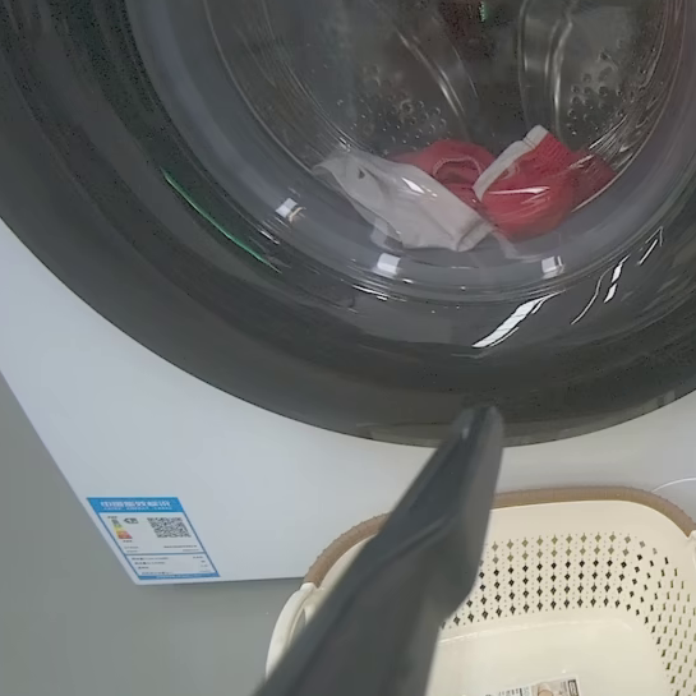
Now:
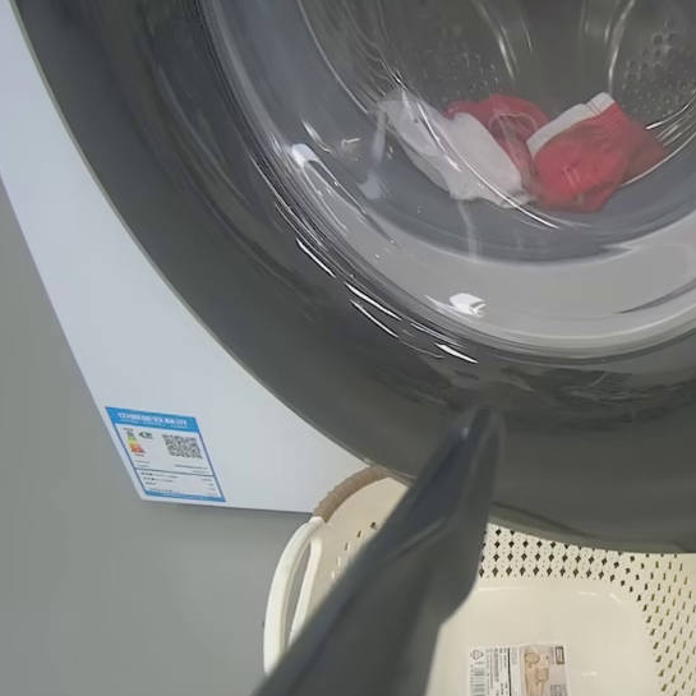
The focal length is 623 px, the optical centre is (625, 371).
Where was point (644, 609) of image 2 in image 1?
[652, 631]
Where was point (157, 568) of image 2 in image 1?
[159, 652]
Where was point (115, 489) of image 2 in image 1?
[109, 577]
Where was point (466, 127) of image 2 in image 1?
[412, 176]
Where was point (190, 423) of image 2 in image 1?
[174, 503]
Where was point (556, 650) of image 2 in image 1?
[569, 684]
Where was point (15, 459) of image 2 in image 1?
[7, 558]
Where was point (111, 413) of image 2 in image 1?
[94, 503]
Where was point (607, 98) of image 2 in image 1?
[541, 131]
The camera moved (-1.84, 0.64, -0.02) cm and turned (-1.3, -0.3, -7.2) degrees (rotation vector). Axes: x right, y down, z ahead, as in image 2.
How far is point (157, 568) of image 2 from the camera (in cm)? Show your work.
Match in image 1: (159, 652)
Lens distortion: too large to triangulate
Depth by eye ≈ 54.9 cm
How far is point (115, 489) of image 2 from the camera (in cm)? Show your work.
Match in image 1: (109, 577)
Lens distortion: too large to triangulate
Depth by eye ≈ 59.8 cm
